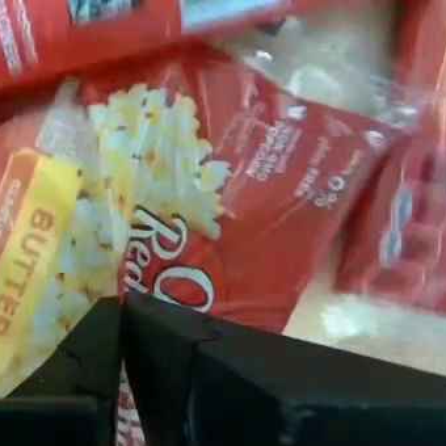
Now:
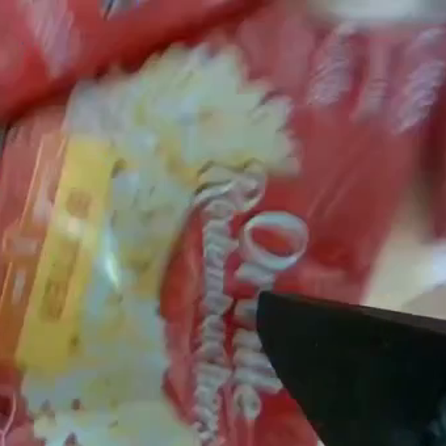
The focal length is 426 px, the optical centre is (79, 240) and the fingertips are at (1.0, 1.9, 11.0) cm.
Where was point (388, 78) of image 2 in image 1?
[319, 168]
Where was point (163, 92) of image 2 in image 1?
[126, 125]
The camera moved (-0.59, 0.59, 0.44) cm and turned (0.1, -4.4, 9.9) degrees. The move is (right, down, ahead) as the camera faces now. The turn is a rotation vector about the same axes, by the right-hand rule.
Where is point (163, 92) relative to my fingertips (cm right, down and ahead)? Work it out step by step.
Match in image 1: (126, 125)
Lens distortion: small
Corrected for the turn = (126, 125) rotated by (-0.1, 4.4, -9.9) degrees = (139, 115)
Parallax in x = 139 - 163 = -24 px
Pixels from centre = 139 - 79 = 60 px
Depth = (focal length × move right - pixels from centre × move ahead) / parallax = (426 × (-0.59) - 60 × 0.44) / (-24) = (-251.34 - 26.4) / (-24) = -277.74 / (-24) = 11.6 cm
Right of the camera = (x - centre x) × depth / focal length = (163 - 79) × 11.6 / 426 = 2.3 cm
Down from the camera = (y - centre y) × depth / focal length = (92 - 240) × 11.6 / 426 = -4.0 cm
From the fingertips = (right, down, depth) - fingertips = (2.3, -4.0, 11.6) - (1.0, 1.9, 11.0) = (1.3, -5.9, 0.6) cm
Is that point where the fingertips would close? no
